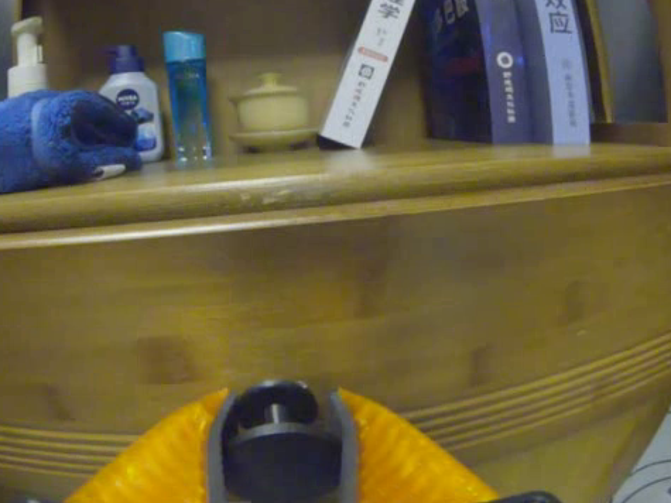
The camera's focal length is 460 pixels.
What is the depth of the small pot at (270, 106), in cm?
42.1
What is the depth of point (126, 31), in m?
0.48
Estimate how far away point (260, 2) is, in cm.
48.4
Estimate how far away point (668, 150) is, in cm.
19.7
